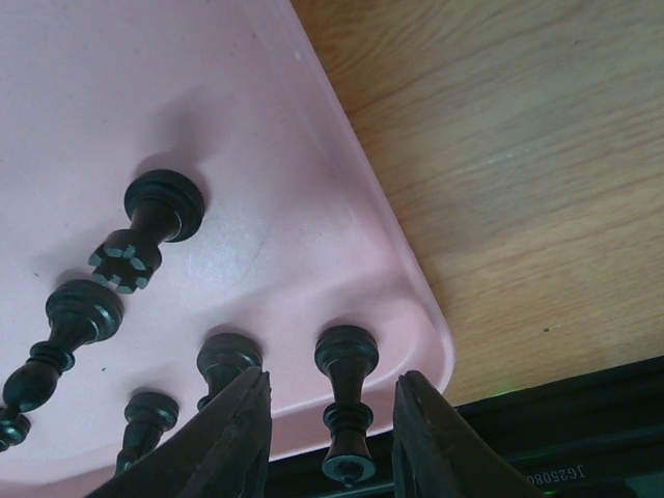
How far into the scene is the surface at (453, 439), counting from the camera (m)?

0.061 m

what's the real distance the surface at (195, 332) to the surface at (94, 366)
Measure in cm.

4.0 cm

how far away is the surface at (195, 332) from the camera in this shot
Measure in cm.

12.1 cm

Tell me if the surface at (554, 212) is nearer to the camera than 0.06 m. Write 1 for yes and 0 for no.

0

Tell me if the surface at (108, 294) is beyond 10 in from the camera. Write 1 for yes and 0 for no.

0

